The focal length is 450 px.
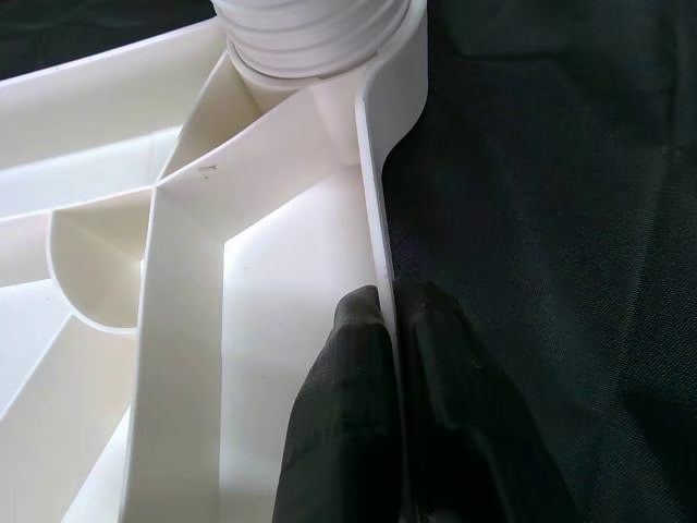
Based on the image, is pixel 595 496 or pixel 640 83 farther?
pixel 640 83

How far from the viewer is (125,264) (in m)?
0.15

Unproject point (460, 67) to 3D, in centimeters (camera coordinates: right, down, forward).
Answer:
(3.8, -6.8, 15.4)

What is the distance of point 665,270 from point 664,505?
0.191 ft

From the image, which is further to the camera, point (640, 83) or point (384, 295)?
point (640, 83)

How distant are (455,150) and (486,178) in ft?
0.05

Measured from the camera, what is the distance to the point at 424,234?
134 millimetres

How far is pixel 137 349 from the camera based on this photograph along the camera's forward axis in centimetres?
11.0

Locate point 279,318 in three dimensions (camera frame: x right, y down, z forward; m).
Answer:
(-0.022, 0.018, 0.138)

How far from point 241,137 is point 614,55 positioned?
12.5 centimetres

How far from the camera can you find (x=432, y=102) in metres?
0.15

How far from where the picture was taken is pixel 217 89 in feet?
0.47

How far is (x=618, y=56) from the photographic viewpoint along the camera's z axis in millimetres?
145

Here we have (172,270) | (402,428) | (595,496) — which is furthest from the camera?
(172,270)

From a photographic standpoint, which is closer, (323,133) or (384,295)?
(384,295)

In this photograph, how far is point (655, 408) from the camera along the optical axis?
0.11m

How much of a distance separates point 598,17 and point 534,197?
2.95 inches

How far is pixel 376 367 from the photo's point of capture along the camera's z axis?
0.07 m

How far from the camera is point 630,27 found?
0.15 m

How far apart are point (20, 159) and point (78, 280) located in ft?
0.33

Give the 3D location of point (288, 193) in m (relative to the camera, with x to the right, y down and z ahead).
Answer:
(-0.021, -0.023, 0.151)

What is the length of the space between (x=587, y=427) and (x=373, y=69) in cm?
10.5

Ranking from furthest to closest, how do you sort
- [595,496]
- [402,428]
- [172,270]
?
[172,270] → [595,496] → [402,428]
